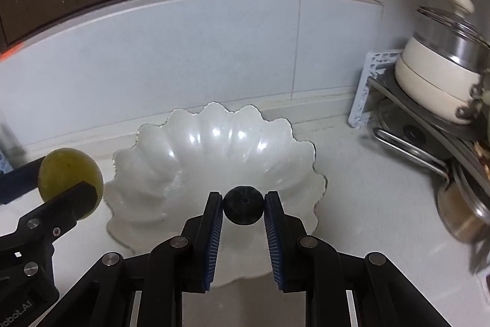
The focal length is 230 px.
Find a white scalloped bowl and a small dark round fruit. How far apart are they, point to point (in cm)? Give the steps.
White scalloped bowl: pixel (213, 150), depth ~ 37.2 cm
Small dark round fruit: pixel (242, 202), depth ~ 11.6 cm
Gap in the image plane ~ 4.9 cm
Depth gap = 37.2 - 11.6 = 25.6 cm
Straight-line distance = sqrt(gap in the image plane**2 + depth gap**2) = sqrt(4.9**2 + 25.6**2) = 26.1 cm
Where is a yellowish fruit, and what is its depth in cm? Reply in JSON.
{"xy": [66, 166], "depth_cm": 10.5}
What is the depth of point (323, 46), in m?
0.364
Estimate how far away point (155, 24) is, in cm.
27.9
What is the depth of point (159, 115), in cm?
37.9
